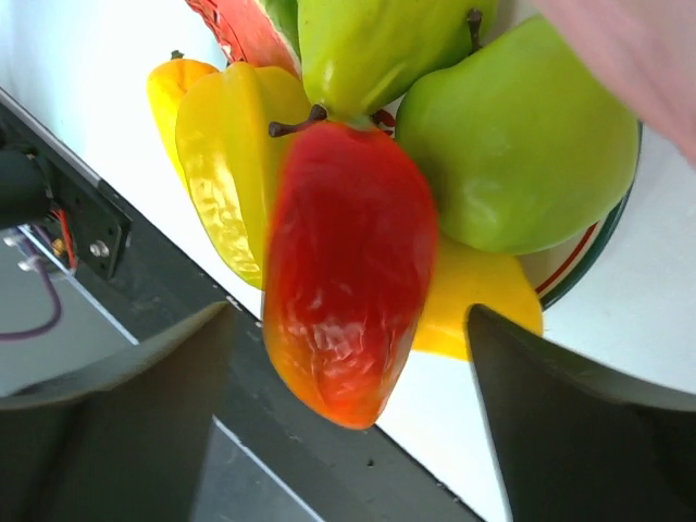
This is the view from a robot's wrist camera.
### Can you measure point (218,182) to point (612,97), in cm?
13.0 cm

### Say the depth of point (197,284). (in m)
0.323 m

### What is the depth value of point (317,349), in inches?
4.6 in

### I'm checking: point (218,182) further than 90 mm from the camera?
yes

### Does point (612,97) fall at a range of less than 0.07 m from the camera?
no

